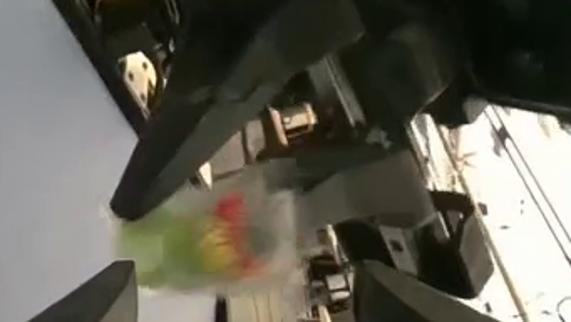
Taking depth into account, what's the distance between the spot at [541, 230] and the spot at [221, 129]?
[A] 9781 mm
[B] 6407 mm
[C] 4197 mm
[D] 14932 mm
C
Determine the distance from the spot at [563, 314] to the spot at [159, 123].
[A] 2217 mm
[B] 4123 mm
B
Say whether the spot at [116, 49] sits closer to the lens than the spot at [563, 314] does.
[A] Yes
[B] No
A
